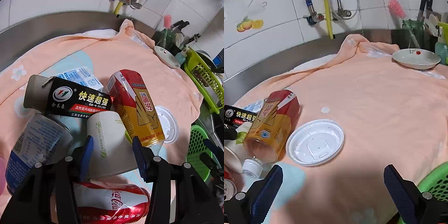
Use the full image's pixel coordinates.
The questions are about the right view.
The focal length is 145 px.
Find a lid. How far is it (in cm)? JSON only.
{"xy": [316, 142], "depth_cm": 23.5}
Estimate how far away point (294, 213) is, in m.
0.158
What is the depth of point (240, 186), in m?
0.201
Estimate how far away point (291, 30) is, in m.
0.447
